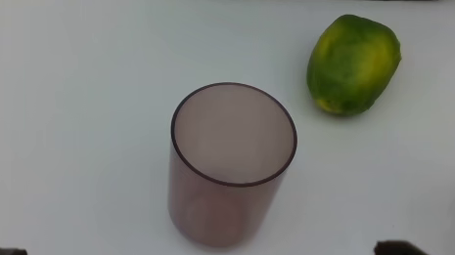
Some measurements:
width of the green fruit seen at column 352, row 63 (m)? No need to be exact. 0.06 m.
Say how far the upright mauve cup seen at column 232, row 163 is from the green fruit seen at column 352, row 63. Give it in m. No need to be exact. 0.12 m.
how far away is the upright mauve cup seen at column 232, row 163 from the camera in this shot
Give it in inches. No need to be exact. 15 in.
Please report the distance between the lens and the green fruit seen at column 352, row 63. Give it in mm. 428 mm.
